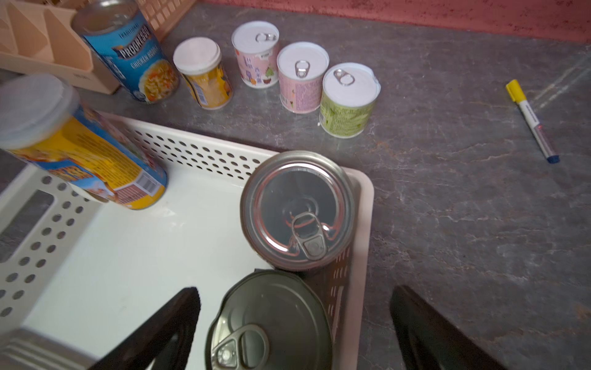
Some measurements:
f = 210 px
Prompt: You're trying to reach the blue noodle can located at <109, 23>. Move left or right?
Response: Left.

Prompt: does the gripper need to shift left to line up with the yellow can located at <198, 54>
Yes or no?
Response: Yes.

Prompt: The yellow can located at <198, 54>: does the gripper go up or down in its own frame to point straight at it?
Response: Up.

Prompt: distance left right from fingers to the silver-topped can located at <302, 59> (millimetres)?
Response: 13 millimetres to the right.

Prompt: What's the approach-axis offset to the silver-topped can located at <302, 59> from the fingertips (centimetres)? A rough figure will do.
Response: 28 centimetres.

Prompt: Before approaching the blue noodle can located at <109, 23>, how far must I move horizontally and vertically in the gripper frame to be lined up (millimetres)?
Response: 242 millimetres to the left; 139 millimetres up.

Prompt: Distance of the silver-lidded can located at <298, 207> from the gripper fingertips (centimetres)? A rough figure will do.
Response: 7 centimetres.

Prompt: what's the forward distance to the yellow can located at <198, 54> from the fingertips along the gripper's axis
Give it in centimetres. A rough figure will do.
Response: 27 centimetres.

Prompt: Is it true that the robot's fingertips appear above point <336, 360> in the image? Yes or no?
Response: Yes.

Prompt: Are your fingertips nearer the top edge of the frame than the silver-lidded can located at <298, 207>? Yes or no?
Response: No.

